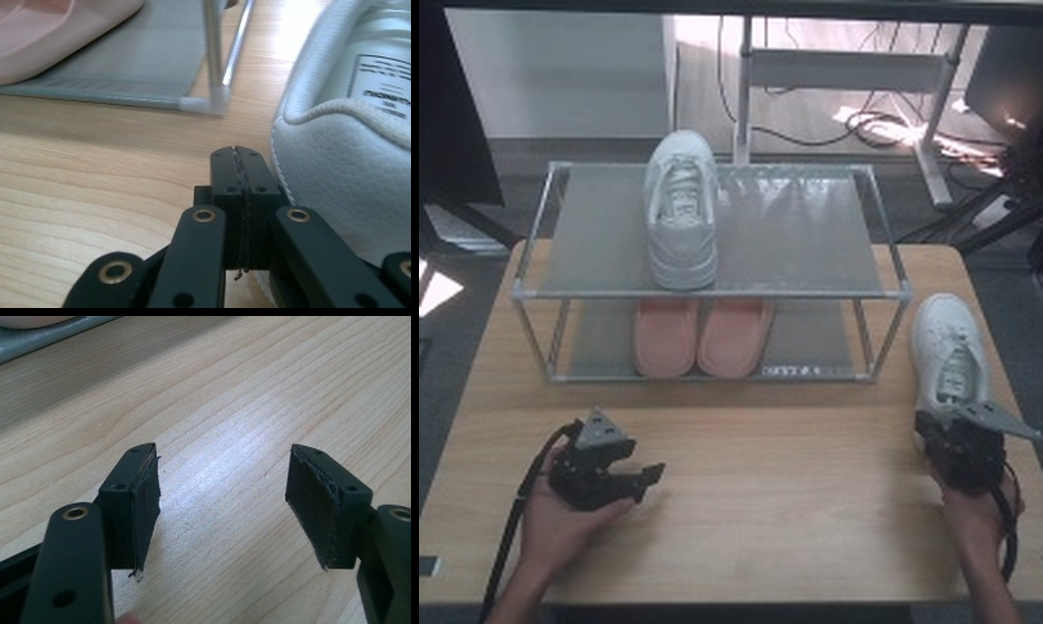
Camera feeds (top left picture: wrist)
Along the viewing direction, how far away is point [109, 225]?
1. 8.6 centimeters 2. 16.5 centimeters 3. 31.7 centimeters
2
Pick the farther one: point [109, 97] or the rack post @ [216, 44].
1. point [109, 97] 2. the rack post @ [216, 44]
1
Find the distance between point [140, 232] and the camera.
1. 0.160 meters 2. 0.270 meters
1
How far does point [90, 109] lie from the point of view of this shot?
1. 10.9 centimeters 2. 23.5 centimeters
2
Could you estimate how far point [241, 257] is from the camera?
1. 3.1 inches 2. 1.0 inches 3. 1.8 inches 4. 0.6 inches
1
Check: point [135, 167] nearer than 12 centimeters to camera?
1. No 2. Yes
1
